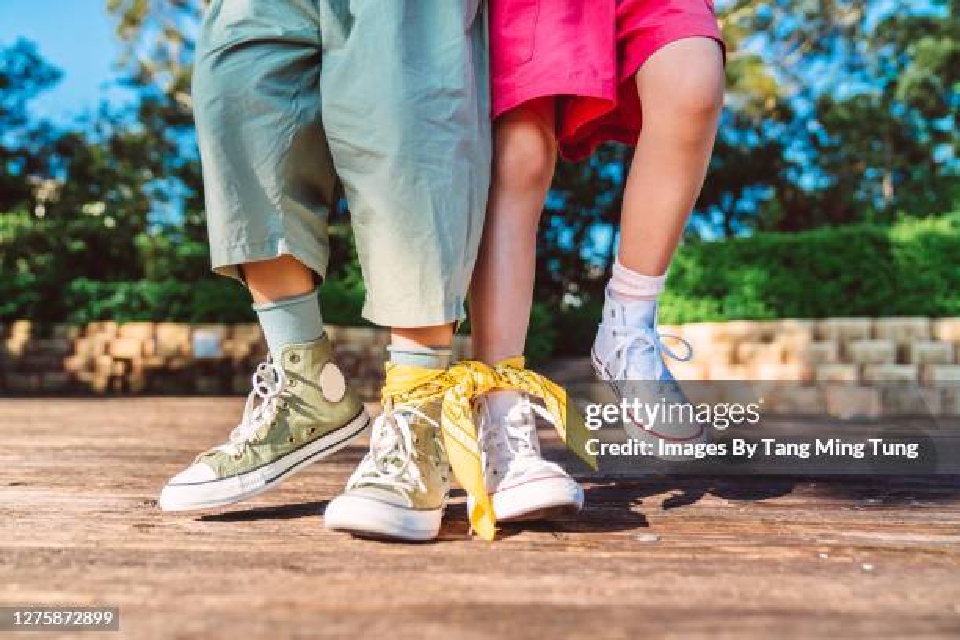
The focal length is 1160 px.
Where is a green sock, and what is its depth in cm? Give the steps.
Position in the image: (290, 320)
Endpoints: (264, 333), (319, 308)
Size in the image = sqrt((319 - 264)**2 + (333 - 308)**2) = 60 px
Actual size ~ 5.7 cm
Depth = focal length * actual size / size in the image = 1160 * 5.7 / 60 = 110.2 cm
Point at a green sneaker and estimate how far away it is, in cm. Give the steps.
Position in the image: (275, 430)
Endpoints: (165, 510), (342, 374)
Size in the image = sqrt((342 - 165)**2 + (510 - 374)**2) = 223 px
Actual size ~ 20.7 cm
Depth = focal length * actual size / size in the image = 1160 * 20.7 / 223 = 107.7 cm
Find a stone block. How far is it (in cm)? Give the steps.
Position in the image: (910, 400)
Endpoints: (880, 399), (940, 402)
Size in the image = sqrt((940 - 880)**2 + (402 - 399)**2) = 60 px
Actual size ~ 15.5 cm
Depth = focal length * actual size / size in the image = 1160 * 15.5 / 60 = 299.7 cm
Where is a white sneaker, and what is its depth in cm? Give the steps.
Position in the image: (643, 372)
Endpoints: (607, 290), (684, 458)
Size in the image = sqrt((684 - 607)**2 + (458 - 290)**2) = 185 px
Actual size ~ 18.9 cm
Depth = focal length * actual size / size in the image = 1160 * 18.9 / 185 = 118.5 cm
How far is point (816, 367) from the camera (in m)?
3.40
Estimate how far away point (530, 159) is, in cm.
109.0
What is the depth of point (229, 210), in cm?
106.0
